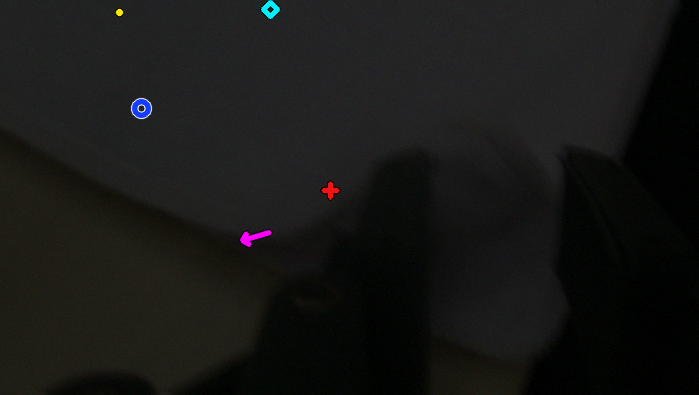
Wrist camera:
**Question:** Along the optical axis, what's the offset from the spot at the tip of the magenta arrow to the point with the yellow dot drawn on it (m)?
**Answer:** 0.030

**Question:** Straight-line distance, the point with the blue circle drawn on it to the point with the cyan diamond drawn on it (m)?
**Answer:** 0.046

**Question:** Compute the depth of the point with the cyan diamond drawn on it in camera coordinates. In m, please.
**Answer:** 0.172

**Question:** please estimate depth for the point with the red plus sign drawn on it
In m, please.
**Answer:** 0.146

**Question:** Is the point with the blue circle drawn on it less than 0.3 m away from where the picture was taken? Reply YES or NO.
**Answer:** YES

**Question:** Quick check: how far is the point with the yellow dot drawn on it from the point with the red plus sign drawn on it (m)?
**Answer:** 0.080

